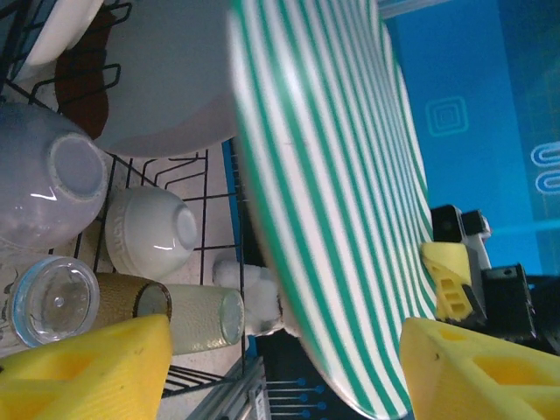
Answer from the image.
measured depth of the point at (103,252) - 346 mm
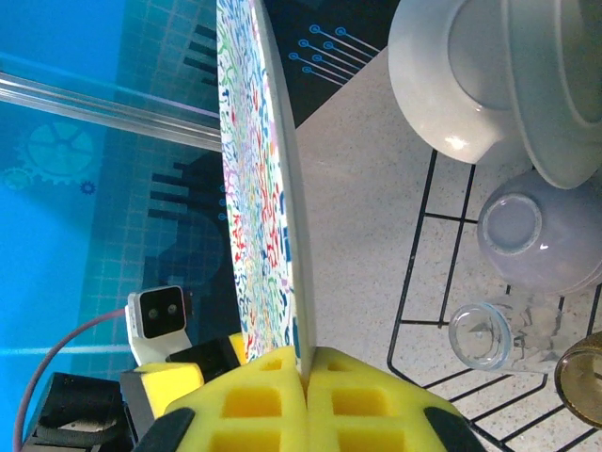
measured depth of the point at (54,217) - 734 mm
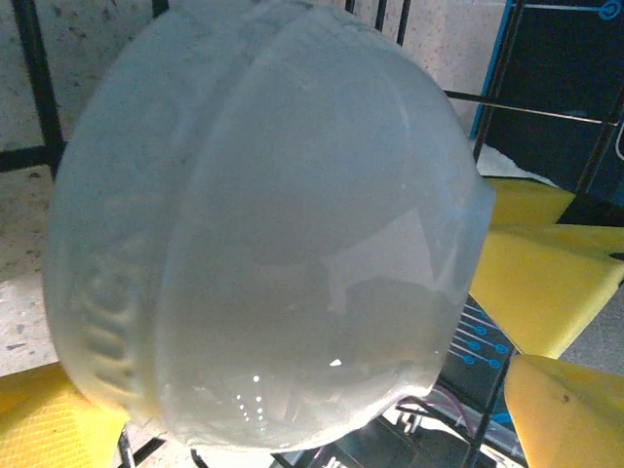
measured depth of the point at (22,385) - 72 mm
